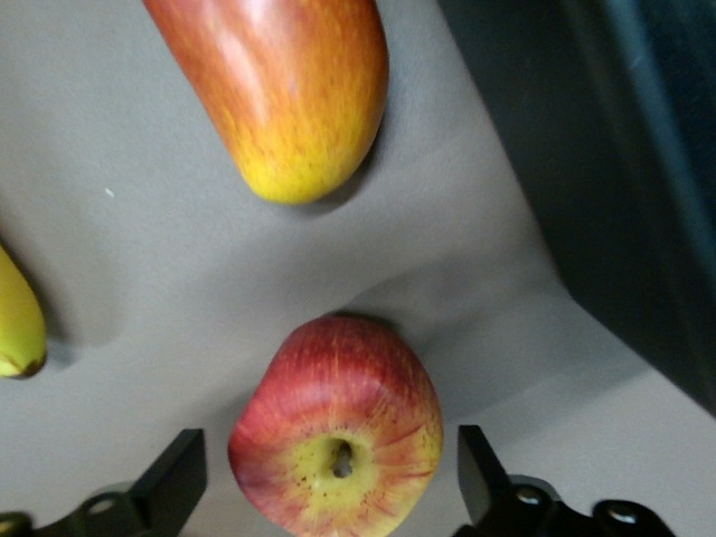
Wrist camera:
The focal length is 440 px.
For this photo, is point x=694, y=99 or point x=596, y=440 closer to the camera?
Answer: Point x=694, y=99.
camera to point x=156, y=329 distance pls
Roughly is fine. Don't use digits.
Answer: One hundred eighty millimetres.
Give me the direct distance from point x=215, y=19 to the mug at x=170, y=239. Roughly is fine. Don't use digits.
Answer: No mug in this image.
